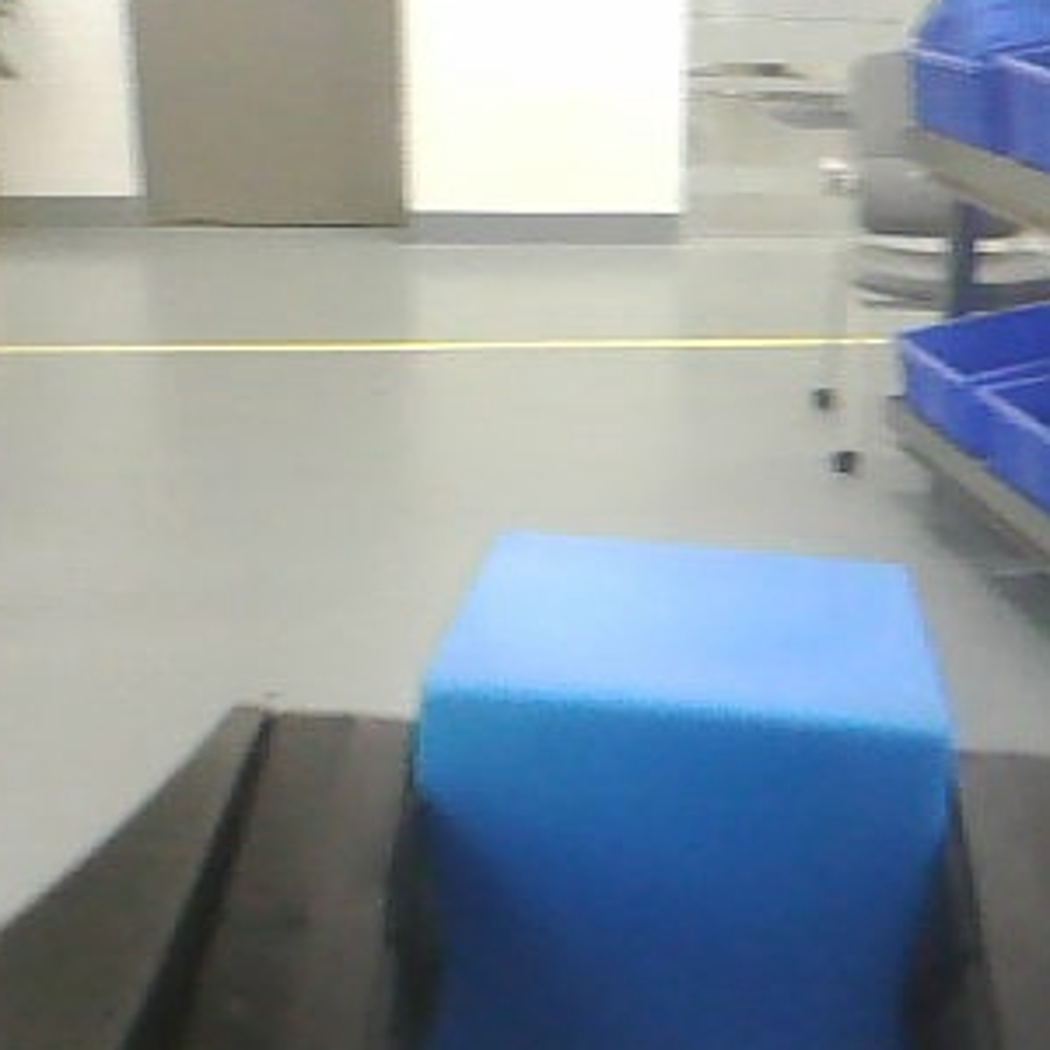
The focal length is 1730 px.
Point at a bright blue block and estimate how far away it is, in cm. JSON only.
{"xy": [684, 754], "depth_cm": 10.3}
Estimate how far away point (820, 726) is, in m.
0.10
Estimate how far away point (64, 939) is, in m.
0.09
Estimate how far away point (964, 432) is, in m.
2.92
